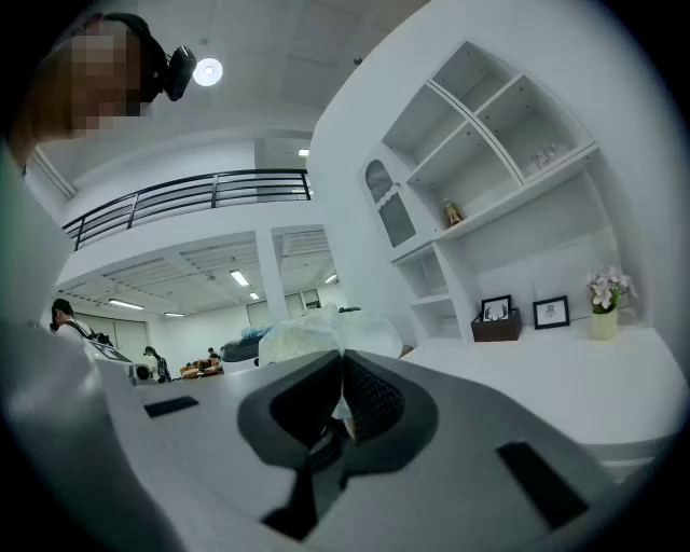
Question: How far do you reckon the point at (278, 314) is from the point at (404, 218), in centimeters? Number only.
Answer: 172.1

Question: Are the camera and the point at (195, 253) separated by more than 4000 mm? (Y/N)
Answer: N.

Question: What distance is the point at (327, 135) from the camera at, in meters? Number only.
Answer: 1.777

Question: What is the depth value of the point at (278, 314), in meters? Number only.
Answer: 1.844

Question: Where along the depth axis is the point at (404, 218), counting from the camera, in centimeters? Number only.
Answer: 75.8

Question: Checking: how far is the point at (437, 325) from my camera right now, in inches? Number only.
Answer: 35.4

